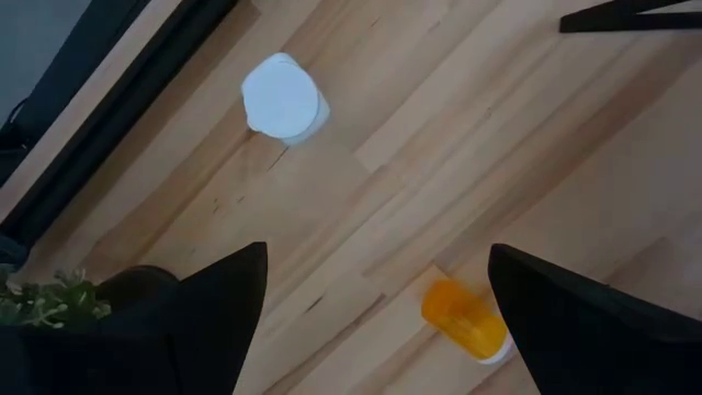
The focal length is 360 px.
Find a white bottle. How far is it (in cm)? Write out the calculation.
Position in the image: (283, 99)
Endpoints: (254, 131), (309, 76)
Size in pixels = √((309 - 254)² + (131 - 76)²) = 78 px
True size ≈ 4.1 cm
Distance from the camera = focal length × true size / size in pixels = 360 × 4.1 / 78 = 18.9 cm
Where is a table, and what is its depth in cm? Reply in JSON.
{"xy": [373, 219], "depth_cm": 29.6}
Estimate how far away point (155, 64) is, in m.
0.237
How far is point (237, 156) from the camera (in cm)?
27.3
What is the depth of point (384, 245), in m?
0.303
